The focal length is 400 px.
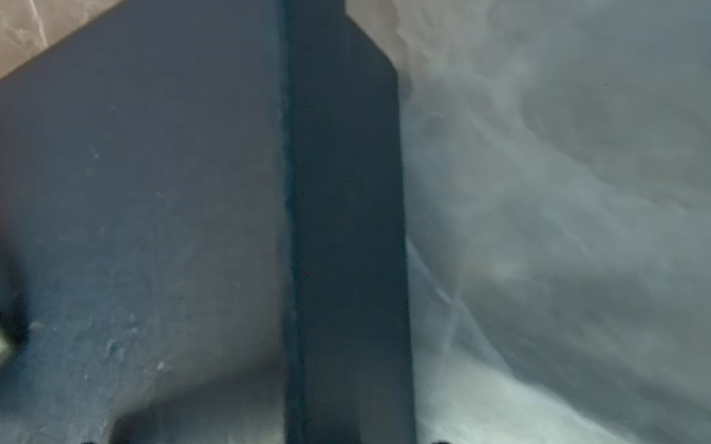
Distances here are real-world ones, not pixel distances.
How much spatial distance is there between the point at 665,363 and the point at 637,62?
6.8 cm

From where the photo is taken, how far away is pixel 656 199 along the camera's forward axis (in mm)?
113

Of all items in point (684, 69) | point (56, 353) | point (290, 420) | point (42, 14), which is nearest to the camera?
point (290, 420)

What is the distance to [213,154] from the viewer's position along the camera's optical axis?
69mm

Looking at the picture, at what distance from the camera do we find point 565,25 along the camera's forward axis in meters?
0.119

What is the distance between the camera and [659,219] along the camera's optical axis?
113 millimetres

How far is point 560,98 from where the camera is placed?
4.72 inches

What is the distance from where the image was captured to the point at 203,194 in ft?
0.231

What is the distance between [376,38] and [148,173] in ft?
0.300

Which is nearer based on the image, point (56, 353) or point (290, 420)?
point (290, 420)

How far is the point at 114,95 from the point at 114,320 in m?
0.048

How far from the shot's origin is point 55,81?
0.090 meters

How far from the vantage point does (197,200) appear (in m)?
0.071

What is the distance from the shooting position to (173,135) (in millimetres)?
73

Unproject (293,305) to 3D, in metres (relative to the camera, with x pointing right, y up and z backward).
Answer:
(-0.011, -0.013, -0.064)

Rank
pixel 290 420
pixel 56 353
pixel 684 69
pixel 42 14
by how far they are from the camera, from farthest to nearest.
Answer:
pixel 42 14
pixel 684 69
pixel 56 353
pixel 290 420

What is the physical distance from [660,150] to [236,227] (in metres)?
0.103

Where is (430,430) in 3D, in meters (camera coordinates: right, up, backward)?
(0.022, -0.062, -0.132)

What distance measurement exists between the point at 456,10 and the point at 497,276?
2.90 inches

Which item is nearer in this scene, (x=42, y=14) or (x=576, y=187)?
(x=576, y=187)

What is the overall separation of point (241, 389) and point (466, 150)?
0.093 metres

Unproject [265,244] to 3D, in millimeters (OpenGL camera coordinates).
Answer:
(-15, -4, -65)

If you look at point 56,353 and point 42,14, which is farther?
point 42,14
